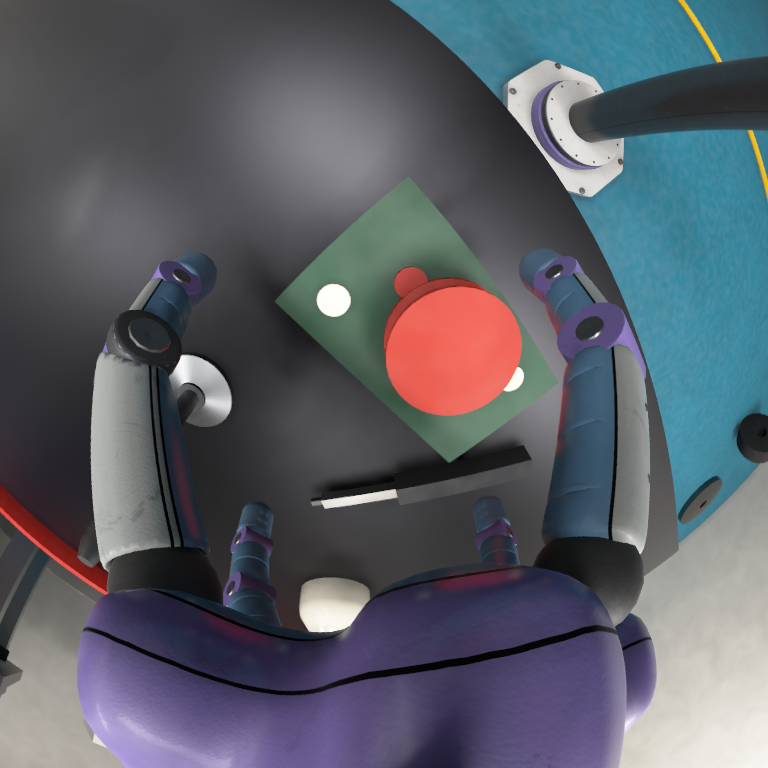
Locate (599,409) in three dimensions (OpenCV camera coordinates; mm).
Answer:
(45, 5, 60)

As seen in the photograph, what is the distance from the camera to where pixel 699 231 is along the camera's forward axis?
978 millimetres

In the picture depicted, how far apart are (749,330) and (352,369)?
268.9cm

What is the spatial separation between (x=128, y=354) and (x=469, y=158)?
0.725 feet

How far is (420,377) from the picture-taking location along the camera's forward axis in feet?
0.702

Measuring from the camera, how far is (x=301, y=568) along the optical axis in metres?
0.394

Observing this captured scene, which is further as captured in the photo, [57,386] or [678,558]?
[678,558]

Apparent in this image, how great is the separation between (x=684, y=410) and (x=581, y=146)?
1737 mm

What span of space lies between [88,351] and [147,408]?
28.8 cm

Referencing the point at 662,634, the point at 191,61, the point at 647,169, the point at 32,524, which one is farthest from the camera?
the point at 662,634

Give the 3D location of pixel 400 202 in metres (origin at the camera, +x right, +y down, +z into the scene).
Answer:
(0.010, -0.113, 0.187)

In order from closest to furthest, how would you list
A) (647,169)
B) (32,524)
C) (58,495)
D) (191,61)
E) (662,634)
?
1. (191,61)
2. (58,495)
3. (32,524)
4. (647,169)
5. (662,634)

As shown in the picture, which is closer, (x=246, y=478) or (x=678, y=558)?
(x=246, y=478)

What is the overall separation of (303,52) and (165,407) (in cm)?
23.6

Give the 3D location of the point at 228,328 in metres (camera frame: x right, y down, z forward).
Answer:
(-0.118, -0.042, 0.232)

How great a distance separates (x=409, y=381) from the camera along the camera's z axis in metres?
0.215

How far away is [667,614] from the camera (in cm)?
212.4

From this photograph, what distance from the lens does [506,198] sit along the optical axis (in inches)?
7.75

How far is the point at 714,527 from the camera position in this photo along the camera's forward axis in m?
2.286

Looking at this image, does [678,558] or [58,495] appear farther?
[678,558]

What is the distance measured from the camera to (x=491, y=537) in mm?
174

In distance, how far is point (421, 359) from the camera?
0.208m

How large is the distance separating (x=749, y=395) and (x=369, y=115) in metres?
3.266
